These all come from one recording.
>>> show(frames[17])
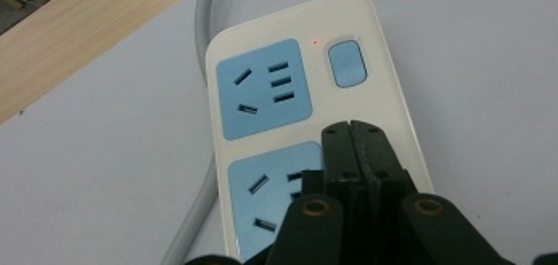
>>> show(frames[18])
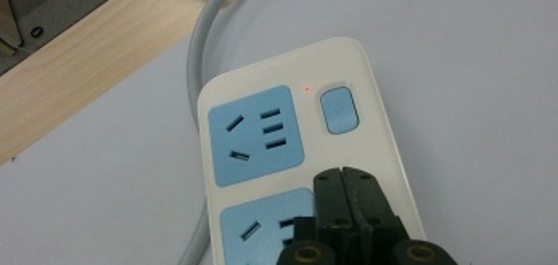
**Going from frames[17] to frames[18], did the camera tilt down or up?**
up

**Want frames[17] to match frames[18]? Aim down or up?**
up

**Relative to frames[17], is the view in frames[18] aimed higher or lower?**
higher

